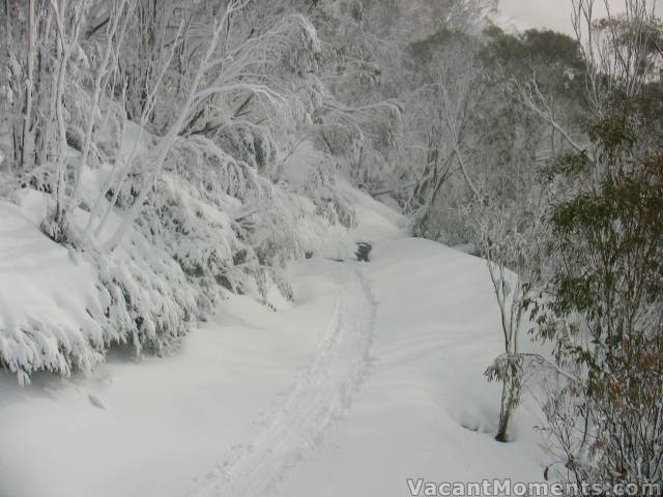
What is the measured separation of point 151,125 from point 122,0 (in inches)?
245

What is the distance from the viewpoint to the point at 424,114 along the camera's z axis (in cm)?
2322

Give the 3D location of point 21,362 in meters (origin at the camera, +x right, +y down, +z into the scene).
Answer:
(-3.24, 1.20, 5.62)

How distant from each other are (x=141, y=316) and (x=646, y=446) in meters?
6.20

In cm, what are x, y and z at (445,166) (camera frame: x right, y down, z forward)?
(456, -328, 2145)

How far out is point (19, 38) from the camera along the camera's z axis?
755 cm

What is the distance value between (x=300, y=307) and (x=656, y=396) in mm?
9369

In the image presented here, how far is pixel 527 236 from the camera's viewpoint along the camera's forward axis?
816cm

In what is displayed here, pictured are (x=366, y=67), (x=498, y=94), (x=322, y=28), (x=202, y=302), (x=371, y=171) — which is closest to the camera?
(x=202, y=302)

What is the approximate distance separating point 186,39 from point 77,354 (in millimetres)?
8216

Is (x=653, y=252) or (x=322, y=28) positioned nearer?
(x=653, y=252)

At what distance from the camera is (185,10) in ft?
36.4

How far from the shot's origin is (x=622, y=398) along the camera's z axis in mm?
4137

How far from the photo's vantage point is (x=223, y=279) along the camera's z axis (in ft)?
37.7

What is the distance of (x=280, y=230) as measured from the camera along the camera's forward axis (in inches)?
456

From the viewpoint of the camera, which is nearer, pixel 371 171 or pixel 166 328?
pixel 166 328

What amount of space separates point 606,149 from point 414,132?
21.3 meters

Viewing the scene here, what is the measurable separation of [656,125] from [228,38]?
799 centimetres

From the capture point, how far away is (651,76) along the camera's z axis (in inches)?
436

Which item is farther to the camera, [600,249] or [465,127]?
[465,127]

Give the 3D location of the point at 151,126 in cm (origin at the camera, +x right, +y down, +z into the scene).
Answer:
(-415, -281, 1242)

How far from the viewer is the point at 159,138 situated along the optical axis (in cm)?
1188

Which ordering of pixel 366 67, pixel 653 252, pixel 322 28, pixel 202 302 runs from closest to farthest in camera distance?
pixel 653 252 → pixel 202 302 → pixel 322 28 → pixel 366 67
